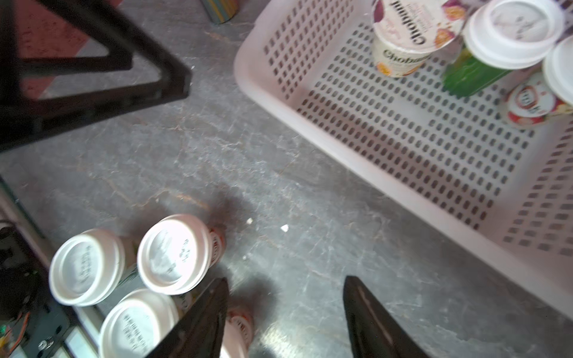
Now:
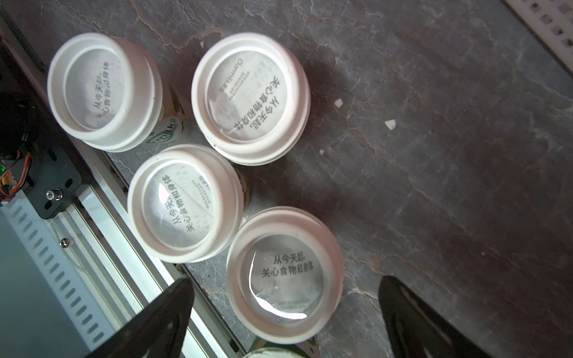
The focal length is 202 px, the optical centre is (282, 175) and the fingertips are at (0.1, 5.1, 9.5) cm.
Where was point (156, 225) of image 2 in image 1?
[119, 355]
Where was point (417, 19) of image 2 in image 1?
[285, 160]
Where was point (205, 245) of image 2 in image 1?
out of view
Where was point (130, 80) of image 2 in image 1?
[102, 256]
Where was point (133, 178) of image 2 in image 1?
[104, 322]
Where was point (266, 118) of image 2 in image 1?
[185, 262]
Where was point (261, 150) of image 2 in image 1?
[184, 284]
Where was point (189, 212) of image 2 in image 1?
[144, 337]
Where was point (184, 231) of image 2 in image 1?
[140, 353]
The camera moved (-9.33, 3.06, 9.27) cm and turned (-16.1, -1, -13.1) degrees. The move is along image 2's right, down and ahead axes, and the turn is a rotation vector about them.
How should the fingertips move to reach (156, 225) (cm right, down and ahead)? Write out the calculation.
In image 1: (119, 355)
Lens distortion: small
Corrected for the turn = (119, 355) rotated by (16.1, 1, 13.1) degrees = (124, 239)
Parallax in x = 124 - 156 = -32 px
Pixels from centre = 124 - 282 = -158 px
Depth = (focal length * move right - pixels from centre * move ahead) / parallax = (202 * (-9.33) - (-158) * 9.27) / (-32) = (-1884.66 - (-1464.66)) / (-32) = -420 / (-32) = 13.1 cm
Right of the camera ≈ -8.2 cm
Down from the camera ≈ 3.0 cm
From the fingertips = (right, down, depth) - fingertips = (-8.2, 3.0, 13.1) - (0.1, 5.1, 9.5) = (-8.3, -2.1, 3.6) cm
Between the fingers? no
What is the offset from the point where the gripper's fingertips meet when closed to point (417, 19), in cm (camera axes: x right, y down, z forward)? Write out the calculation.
In image 1: (285, 160)
Lens distortion: small
Corrected for the turn = (285, 160) rotated by (16.1, 1, 13.1) degrees = (299, 102)
Parallax in x = 299 - 417 = -118 px
Pixels from centre = 299 - 282 = 17 px
Depth = (focal length * move right - pixels from centre * move ahead) / parallax = (202 * (-9.33) - 17 * 9.27) / (-118) = (-1884.66 - 157.59) / (-118) = -2042.25 / (-118) = 17.3 cm
Right of the camera ≈ 11.6 cm
Down from the camera ≈ -12.6 cm
From the fingertips = (right, down, depth) - fingertips = (11.6, -12.6, 17.3) - (0.1, 5.1, 9.5) = (11.5, -17.7, 7.8) cm
Between the fingers? no
